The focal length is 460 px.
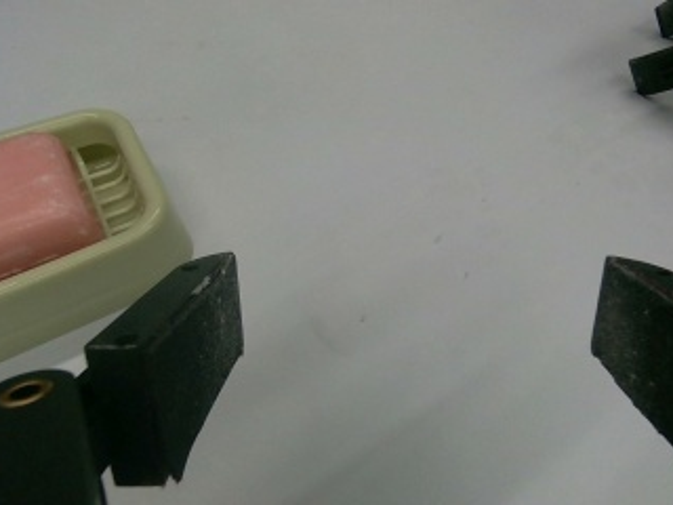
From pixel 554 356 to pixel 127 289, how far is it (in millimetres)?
172

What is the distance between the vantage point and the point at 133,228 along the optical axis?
0.175 m

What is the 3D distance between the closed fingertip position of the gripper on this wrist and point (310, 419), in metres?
0.080

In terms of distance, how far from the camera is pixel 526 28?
1.035 ft

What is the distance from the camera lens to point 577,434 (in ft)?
0.527

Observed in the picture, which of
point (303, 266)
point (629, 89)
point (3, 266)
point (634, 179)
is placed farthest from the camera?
point (629, 89)

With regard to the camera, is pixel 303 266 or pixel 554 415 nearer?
pixel 554 415

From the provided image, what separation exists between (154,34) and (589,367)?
315 mm

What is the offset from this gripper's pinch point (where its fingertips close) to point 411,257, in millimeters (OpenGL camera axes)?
(15, 5, -93)

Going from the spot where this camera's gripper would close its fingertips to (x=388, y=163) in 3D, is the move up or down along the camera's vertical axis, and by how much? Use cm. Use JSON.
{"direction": "up", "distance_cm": 5.5}

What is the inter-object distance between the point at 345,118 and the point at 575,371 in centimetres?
17.3

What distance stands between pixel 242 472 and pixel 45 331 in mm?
92

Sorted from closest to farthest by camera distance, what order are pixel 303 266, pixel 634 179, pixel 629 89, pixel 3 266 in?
pixel 3 266 < pixel 303 266 < pixel 634 179 < pixel 629 89

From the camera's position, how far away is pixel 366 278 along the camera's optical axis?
0.199m

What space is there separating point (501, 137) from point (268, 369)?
178 mm

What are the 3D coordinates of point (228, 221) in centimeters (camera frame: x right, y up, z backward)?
(-5.0, 1.4, -21.7)

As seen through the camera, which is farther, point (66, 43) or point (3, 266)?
point (66, 43)

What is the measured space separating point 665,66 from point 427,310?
0.214 metres

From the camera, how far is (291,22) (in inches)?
12.33

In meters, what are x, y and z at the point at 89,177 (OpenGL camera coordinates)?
(-0.109, 0.033, -0.211)

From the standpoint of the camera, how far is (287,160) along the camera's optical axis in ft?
0.785

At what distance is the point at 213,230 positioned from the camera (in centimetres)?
21.4

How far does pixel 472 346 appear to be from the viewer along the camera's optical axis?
18.1cm

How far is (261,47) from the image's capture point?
29.7 cm

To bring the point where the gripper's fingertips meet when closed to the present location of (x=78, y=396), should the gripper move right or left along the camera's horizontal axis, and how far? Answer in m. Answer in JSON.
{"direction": "left", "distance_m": 0.053}

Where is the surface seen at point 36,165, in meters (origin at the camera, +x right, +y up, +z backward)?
(-0.109, 0.032, -0.174)

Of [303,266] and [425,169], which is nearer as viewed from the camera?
[303,266]
